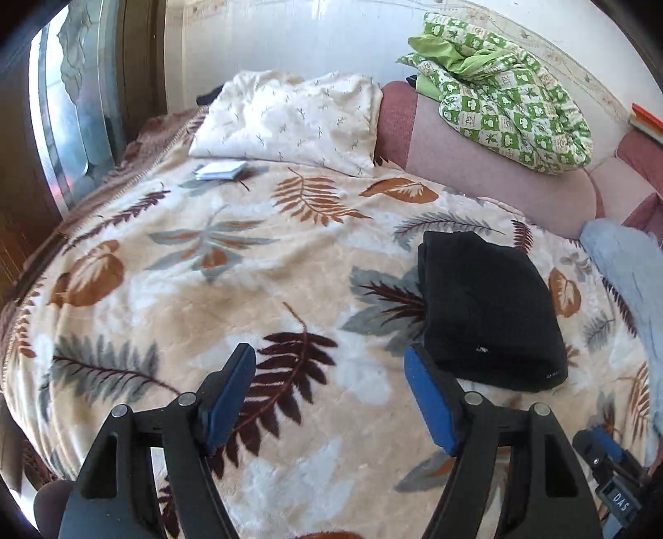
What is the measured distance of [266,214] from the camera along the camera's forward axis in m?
0.336

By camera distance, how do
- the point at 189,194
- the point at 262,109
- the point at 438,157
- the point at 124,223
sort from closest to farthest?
the point at 124,223, the point at 189,194, the point at 262,109, the point at 438,157

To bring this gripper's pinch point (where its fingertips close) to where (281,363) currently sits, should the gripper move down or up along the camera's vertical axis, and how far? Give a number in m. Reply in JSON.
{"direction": "down", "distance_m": 0.033}

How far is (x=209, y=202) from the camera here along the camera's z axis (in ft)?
1.102

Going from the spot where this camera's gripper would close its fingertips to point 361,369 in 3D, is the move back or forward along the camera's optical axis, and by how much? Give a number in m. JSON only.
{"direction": "forward", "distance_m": 0.070}

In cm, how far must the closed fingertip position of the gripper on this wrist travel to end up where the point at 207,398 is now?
7.2

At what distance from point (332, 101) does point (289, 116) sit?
4.15 inches

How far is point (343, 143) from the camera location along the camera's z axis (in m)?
0.438

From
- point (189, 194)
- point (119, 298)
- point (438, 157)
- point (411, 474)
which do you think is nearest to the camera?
point (411, 474)

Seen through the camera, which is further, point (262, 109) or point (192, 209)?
point (262, 109)

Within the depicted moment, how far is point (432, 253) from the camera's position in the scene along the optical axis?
0.809ft

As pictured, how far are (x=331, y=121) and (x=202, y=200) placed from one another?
278 millimetres

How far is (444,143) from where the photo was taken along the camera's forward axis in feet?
1.554

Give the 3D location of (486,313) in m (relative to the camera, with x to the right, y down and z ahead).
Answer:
(0.136, 0.030, 0.191)

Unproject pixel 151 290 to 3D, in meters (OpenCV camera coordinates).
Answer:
(-0.173, 0.011, 0.203)

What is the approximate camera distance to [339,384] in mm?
189

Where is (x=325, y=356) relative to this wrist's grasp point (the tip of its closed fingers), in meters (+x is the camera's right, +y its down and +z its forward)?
(-0.004, 0.029, 0.074)

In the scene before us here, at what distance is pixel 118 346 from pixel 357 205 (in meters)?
0.361

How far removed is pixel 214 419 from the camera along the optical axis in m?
0.064

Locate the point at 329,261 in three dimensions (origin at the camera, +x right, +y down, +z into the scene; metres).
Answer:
(-0.001, -0.019, 0.287)

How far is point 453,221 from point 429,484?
0.388 m

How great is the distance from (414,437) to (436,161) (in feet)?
1.794

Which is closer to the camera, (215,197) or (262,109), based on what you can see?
(215,197)

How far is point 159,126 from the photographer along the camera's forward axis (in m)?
0.449

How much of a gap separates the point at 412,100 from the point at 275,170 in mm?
373

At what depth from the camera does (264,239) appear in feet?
0.976
